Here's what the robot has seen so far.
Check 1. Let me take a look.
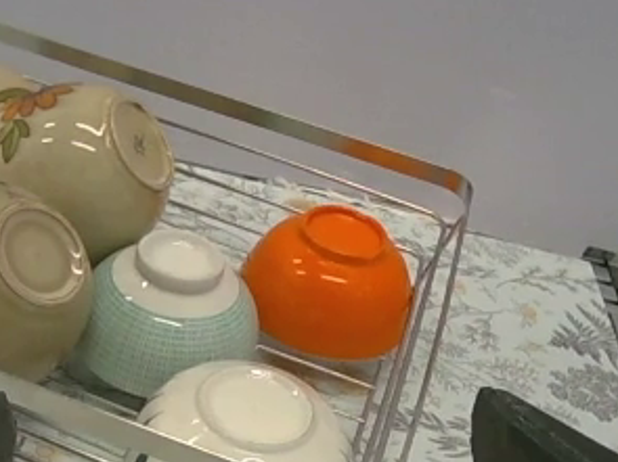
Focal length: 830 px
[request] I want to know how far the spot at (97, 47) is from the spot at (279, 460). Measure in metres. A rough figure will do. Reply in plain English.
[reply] Approximately 0.47 m.
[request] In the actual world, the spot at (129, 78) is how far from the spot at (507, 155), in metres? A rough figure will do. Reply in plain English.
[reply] Close to 0.33 m.
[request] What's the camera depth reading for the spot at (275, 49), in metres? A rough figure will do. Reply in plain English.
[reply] 0.69 m, roughly.
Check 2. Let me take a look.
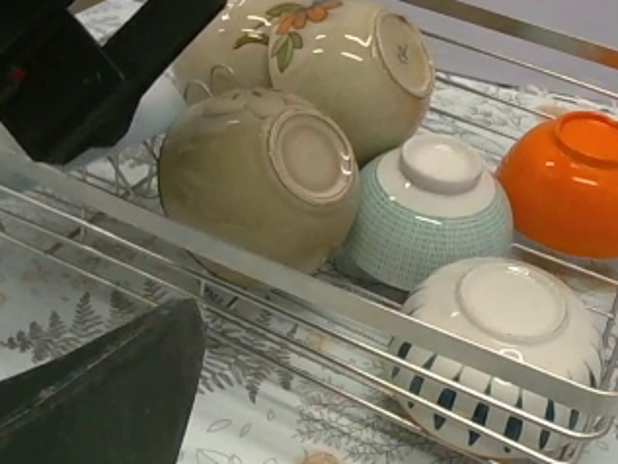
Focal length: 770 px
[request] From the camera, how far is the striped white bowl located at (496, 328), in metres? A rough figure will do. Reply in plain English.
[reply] Its depth is about 0.35 m.
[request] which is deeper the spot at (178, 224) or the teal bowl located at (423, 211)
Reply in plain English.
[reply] I'd go with the teal bowl located at (423, 211).
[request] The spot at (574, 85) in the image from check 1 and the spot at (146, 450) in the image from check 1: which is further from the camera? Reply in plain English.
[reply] The spot at (574, 85) in the image from check 1 is further.
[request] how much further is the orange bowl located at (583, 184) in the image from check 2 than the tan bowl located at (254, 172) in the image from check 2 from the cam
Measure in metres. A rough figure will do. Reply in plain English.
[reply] My estimate is 0.08 m.
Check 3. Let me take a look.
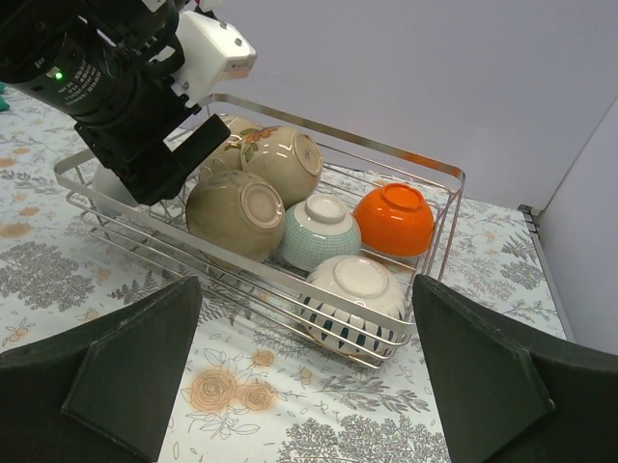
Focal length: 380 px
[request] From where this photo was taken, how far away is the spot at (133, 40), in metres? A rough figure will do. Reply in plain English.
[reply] 0.22 m.
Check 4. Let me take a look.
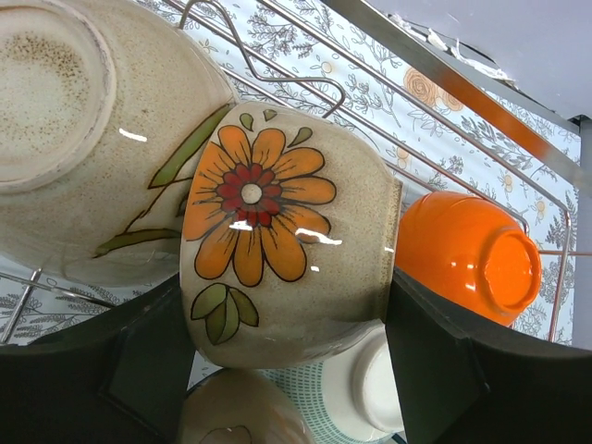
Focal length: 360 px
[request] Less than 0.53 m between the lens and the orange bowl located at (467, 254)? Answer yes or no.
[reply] yes
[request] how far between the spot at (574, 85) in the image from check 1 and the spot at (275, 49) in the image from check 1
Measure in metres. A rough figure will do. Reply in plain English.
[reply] It comes to 0.24 m.
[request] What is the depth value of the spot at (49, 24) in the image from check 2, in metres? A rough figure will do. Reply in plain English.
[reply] I'd estimate 0.31 m.
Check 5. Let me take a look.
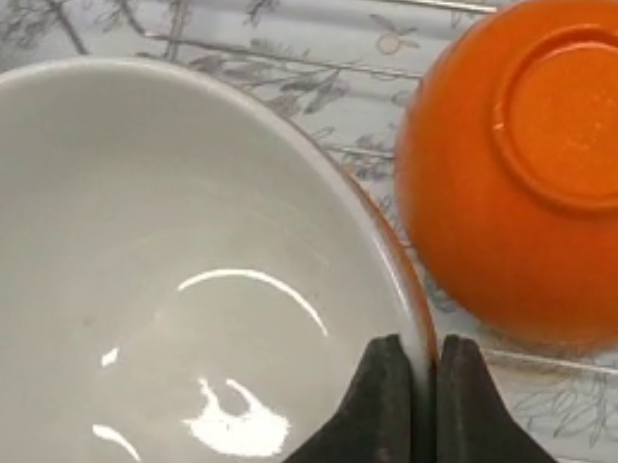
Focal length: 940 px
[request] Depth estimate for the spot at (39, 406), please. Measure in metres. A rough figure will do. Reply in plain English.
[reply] Close to 0.19 m.
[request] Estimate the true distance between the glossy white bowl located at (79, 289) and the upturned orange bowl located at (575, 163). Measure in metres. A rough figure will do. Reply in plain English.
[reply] Looks like 0.13 m.
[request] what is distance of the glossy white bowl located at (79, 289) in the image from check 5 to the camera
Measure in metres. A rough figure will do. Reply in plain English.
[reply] Its depth is about 0.19 m.
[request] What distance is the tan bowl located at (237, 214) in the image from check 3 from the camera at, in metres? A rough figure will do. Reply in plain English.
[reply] The camera is 0.37 m from the tan bowl located at (237, 214) in the image from check 3.
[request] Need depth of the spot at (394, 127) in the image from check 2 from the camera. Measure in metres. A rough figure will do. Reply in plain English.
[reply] About 0.47 m.
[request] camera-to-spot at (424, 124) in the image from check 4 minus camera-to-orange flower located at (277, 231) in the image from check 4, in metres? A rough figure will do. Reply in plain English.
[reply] It's 0.21 m deeper.
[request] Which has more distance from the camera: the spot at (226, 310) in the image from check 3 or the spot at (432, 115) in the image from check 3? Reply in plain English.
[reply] The farther one is the spot at (432, 115) in the image from check 3.
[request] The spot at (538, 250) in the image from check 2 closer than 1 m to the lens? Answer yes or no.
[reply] yes
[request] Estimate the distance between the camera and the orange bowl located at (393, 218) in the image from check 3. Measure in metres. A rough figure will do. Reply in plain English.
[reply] The depth is 0.47 m.
